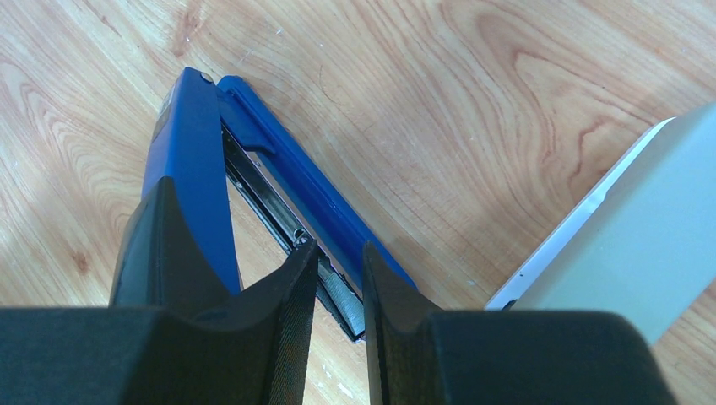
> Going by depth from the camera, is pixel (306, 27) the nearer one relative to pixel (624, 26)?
no
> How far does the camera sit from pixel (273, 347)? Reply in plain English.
Roughly 6.7 cm from the viewpoint.
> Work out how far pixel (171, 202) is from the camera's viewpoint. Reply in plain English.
Its depth is about 10.7 cm.
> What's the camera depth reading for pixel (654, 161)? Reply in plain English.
Maybe 10.0 cm.
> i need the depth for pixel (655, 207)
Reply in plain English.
Its depth is about 9.5 cm.
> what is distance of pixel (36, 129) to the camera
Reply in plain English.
25.3 cm or so.
